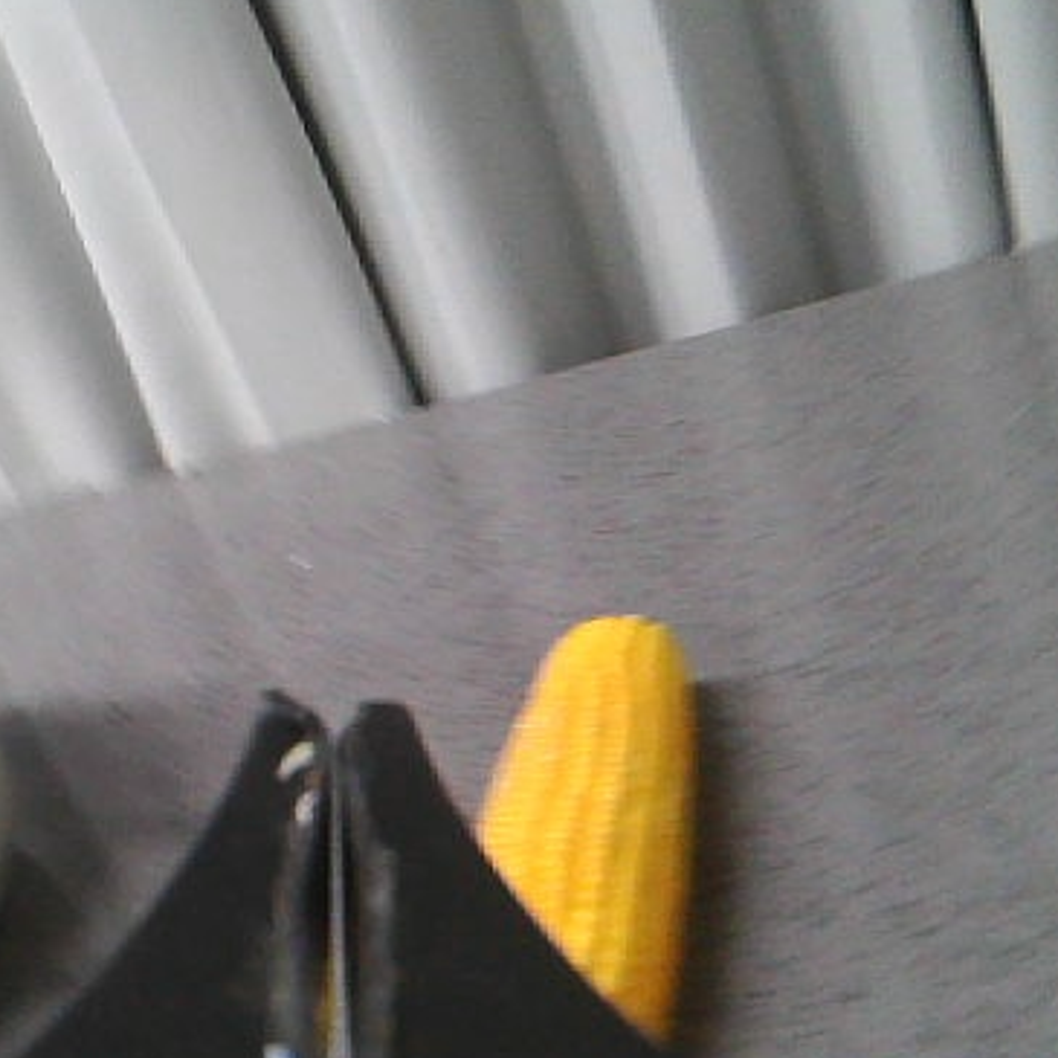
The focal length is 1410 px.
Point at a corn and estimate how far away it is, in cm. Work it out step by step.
Location: (586, 818)
Edge pixels: (483, 812), (691, 833)
Span in pixels = √((691 − 483)² + (833 − 812)²) = 209 px
Real span ≈ 5.0 cm
Distance from the camera = focal length × real span / span in pixels = 1410 × 5.0 / 209 = 33.7 cm
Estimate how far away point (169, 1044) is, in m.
0.067
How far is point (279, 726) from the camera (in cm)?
10.3
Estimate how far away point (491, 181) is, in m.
0.705
